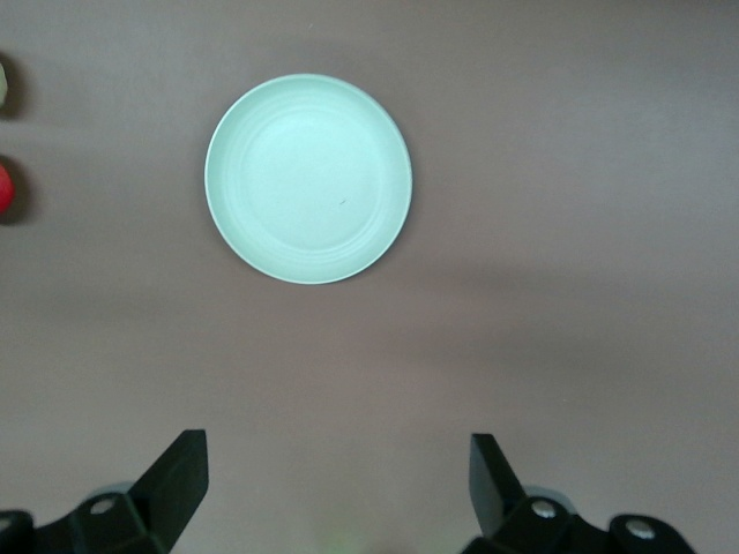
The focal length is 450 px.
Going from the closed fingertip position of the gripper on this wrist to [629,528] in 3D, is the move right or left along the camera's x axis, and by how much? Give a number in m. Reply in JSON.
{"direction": "right", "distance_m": 0.067}

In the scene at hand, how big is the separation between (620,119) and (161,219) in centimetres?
54.2

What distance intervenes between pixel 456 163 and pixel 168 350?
42.1cm

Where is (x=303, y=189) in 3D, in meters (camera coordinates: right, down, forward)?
(-0.079, -0.102, 0.510)

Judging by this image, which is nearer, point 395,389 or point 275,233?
point 275,233

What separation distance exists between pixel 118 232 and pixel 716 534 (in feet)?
3.023

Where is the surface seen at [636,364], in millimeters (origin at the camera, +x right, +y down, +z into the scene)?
(347, 112, 582)

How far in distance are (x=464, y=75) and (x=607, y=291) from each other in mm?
315

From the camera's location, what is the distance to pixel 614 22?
479 millimetres

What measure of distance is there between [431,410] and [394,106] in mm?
381

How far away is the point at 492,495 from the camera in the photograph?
11.8cm

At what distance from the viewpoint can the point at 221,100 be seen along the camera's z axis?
49.0cm

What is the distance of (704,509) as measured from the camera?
0.641 metres

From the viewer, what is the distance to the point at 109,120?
19.34 inches

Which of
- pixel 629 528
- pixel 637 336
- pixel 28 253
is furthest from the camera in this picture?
pixel 637 336

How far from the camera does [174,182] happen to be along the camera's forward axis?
20.10 inches

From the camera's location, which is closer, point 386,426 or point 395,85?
point 395,85

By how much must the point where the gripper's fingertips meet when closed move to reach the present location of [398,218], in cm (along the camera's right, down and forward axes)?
(4.1, -12.8, 34.6)

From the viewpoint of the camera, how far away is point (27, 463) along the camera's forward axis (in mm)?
594

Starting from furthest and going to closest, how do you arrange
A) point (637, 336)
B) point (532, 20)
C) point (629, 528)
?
point (637, 336) > point (532, 20) > point (629, 528)

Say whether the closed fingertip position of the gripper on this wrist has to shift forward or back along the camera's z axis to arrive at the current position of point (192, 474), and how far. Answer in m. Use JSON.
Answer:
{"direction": "back", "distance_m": 0.026}

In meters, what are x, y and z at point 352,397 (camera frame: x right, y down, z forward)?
(-0.026, 0.155, 0.582)

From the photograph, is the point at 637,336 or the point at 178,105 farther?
the point at 637,336

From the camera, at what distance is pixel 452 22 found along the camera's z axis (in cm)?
47.6

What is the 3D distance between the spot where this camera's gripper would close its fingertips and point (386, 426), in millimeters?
452

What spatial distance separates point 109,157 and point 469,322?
465 millimetres

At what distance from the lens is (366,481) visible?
614 mm
